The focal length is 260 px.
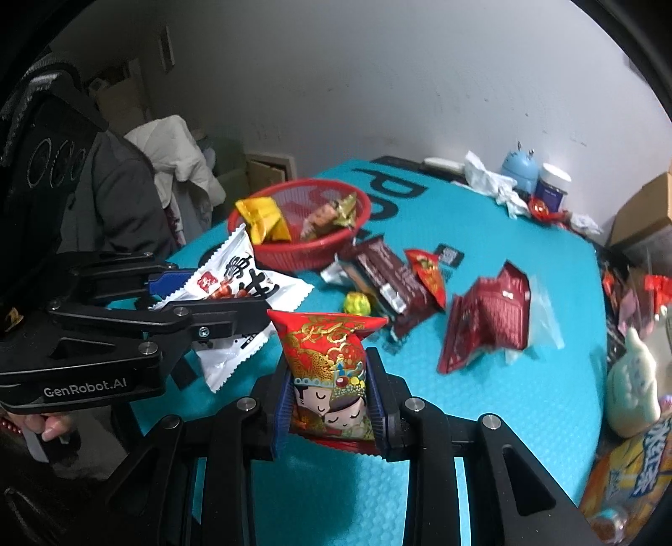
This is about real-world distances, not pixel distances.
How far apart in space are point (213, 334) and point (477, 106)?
627mm

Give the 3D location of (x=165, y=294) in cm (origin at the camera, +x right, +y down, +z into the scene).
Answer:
(-9.4, 0.4, 12.6)

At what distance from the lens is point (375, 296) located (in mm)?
236

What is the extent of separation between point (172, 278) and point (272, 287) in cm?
5.9

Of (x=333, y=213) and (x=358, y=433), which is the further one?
(x=333, y=213)

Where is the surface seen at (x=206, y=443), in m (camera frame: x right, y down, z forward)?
(-0.037, 0.047, 0.061)

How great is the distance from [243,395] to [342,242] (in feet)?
0.589

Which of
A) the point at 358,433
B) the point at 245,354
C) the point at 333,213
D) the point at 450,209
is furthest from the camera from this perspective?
the point at 450,209

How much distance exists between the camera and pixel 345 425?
0.297 feet

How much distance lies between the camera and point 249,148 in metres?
1.102

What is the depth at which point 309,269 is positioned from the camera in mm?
311

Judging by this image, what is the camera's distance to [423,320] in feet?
0.798

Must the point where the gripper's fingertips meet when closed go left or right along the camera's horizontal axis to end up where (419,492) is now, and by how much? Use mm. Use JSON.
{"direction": "right", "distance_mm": 19}

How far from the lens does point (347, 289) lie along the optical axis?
0.927ft

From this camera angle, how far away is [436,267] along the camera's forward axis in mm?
254

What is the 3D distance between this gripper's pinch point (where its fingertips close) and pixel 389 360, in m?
0.107

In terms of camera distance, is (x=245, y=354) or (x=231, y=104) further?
(x=231, y=104)

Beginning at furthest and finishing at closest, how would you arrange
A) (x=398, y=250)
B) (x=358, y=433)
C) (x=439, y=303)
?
(x=398, y=250) > (x=439, y=303) > (x=358, y=433)

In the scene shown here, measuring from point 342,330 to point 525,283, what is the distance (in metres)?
0.178

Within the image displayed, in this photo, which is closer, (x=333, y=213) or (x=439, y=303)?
(x=439, y=303)

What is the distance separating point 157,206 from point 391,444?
2.094ft

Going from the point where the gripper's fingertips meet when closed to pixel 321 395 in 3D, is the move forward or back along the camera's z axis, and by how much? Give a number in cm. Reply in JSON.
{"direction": "back", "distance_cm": 3.9}

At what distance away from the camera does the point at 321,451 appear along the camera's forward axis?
167 millimetres

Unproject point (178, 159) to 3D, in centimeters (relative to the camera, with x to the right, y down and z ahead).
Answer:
(-43.0, -35.8, 57.2)

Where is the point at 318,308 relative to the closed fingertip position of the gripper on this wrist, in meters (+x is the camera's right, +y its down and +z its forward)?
(-0.014, -0.014, 0.138)

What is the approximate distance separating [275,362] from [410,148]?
2.029ft

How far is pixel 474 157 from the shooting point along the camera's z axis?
0.434 metres
